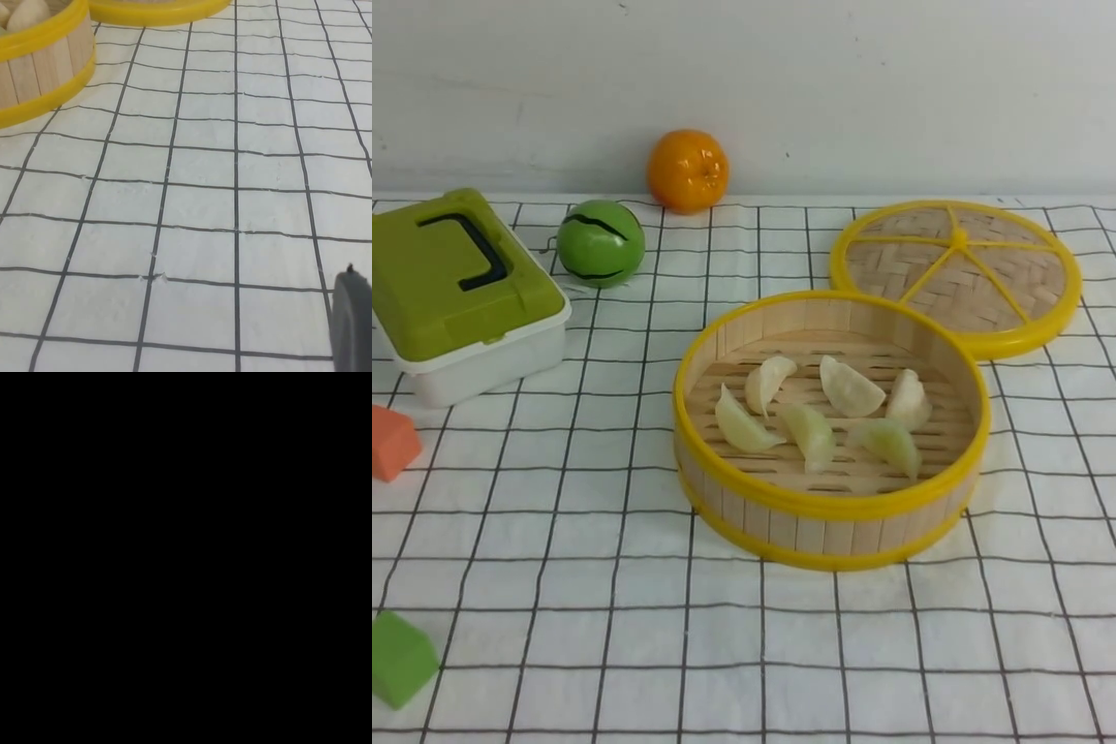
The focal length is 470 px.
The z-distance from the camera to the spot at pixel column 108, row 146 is 13.6 inches.
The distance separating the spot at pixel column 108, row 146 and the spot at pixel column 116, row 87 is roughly 3.3 inches.
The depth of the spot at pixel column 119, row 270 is 10.4 inches.
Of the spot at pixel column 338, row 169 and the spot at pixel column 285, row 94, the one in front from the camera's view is the spot at pixel column 338, row 169.
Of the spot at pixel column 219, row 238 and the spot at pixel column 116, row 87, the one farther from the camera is the spot at pixel column 116, row 87.
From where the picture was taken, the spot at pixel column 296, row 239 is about 11.1 inches away.
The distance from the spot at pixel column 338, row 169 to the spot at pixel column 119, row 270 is 6.7 inches.
